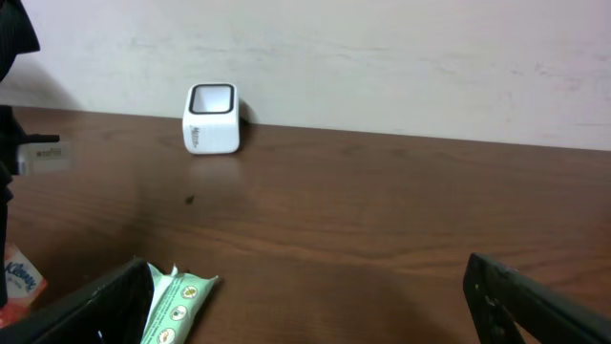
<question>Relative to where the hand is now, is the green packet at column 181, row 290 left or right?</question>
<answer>Left.</answer>
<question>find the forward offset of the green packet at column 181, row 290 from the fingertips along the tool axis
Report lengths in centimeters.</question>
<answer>11.6 centimeters.</answer>
